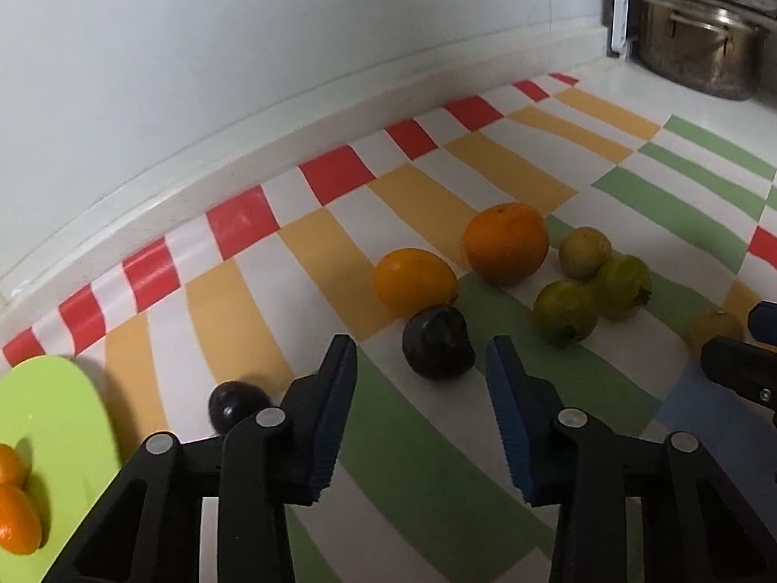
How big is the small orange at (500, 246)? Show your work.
Actual size ≈ 4.1 cm
Opposite edges: (469, 261), (546, 226)
Size in the image = √((546 − 469)² + (261 − 226)²) = 85 px
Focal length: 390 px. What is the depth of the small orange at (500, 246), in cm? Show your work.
Distance = focal length × actual size / size in the image = 390 × 4.1 / 85 = 18.8 cm
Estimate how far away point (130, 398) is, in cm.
15.3
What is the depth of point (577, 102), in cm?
33.3
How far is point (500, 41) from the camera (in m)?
0.34
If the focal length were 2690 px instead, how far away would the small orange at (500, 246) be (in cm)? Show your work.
Distance = focal length × actual size / size in the image = 2690 × 4.1 / 85 = 129.8 cm
